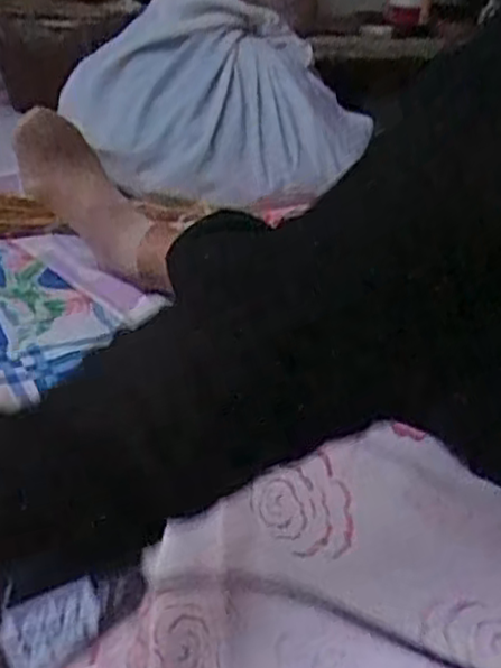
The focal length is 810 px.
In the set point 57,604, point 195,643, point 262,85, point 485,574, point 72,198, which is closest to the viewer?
point 57,604

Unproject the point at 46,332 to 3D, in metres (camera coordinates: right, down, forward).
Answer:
(-0.188, -0.002, 0.740)

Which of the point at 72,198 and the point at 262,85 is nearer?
the point at 72,198

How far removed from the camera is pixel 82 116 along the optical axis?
104.8cm

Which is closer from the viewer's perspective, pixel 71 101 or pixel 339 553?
pixel 339 553

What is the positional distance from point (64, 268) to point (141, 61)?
310 mm

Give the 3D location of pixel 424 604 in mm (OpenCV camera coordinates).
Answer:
(102, 159, 477)

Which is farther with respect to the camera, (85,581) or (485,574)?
(485,574)

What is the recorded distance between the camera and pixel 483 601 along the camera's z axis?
475mm

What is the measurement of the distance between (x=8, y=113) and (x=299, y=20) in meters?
0.646

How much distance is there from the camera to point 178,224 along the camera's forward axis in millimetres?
933

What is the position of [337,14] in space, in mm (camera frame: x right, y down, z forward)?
(196, -724, 1910)

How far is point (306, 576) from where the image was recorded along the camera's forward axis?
1.630 feet

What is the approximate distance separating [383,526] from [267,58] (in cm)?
69.3

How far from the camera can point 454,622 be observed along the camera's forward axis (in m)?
0.466

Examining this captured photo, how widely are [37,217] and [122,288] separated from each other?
0.605ft

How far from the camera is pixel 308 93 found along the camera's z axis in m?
1.051

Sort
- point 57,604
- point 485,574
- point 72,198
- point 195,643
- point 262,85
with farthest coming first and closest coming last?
point 262,85 → point 72,198 → point 485,574 → point 195,643 → point 57,604

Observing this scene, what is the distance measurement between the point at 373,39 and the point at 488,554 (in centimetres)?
167.5

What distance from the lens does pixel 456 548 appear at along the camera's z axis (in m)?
0.510

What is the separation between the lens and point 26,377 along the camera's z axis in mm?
682

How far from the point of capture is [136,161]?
0.969m

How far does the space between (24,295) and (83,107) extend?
0.368m
